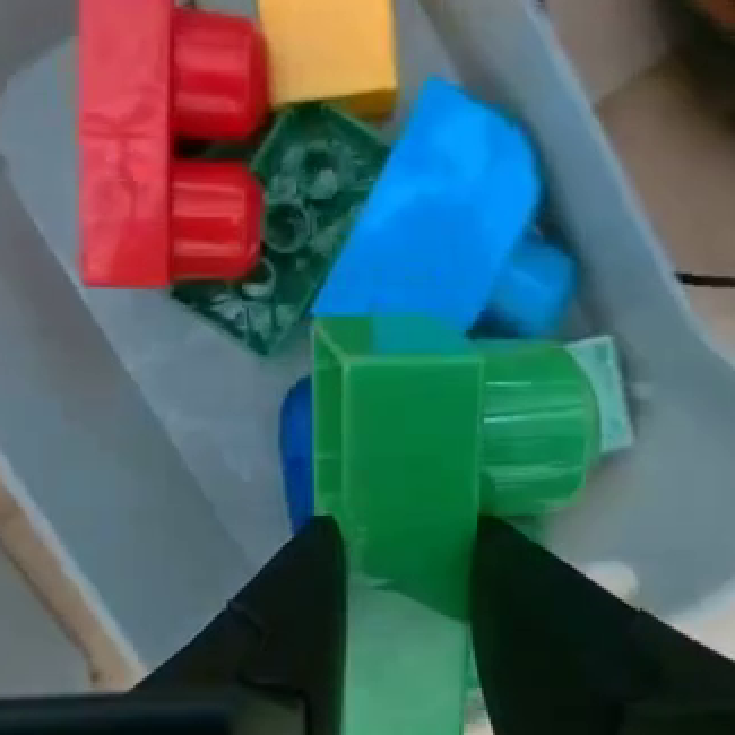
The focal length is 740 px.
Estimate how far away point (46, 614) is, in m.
0.224
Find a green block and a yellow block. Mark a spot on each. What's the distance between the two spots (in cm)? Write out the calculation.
Green block: pixel (320, 157), depth ≈ 18.0 cm
Yellow block: pixel (329, 35), depth ≈ 17.2 cm
Gap across the image ≈ 2.6 cm
Depth gap = 18.0 − 17.2 = 0.8 cm
Straight-line distance = √(gap across the image² + depth gap²) = √(2.6² + 0.8²) = 2.7 cm
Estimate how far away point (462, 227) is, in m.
0.174
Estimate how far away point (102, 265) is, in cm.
15.6
